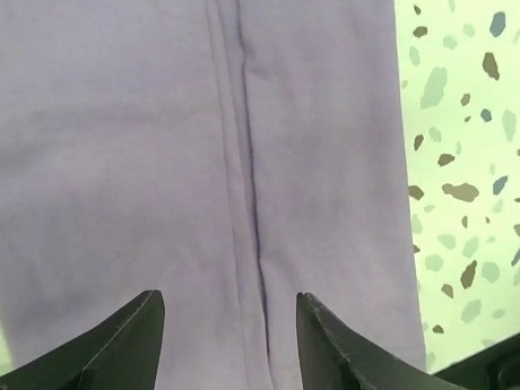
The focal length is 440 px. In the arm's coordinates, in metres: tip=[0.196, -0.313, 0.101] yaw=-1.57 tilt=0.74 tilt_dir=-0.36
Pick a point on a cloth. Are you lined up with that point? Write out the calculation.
Cloth: pixel (173, 123)
Spot straight below the gripper: (181, 247)
Gap right in the image ~ -0.004 m
Gap up in the image ~ 0.064 m
Image right, in the arm's axes = (cos(yaw), sin(yaw)) = (cos(-1.57), sin(-1.57)) = (0.001, -1.000)
Image up, in the arm's axes = (-sin(yaw), cos(yaw)) = (1.000, 0.001)
Move = gap right * image right + gap up * image up = -0.004 * (0.001, -1.000) + 0.064 * (1.000, 0.001) = (0.064, 0.004) m
Goal = tip + move = (0.196, -0.313) + (0.064, 0.004) = (0.260, -0.309) m
Length of the move = sqrt(0.064**2 + 0.004**2) = 0.064 m
Lined up (within 0.02 m)? 0.064 >= 0.02, so no
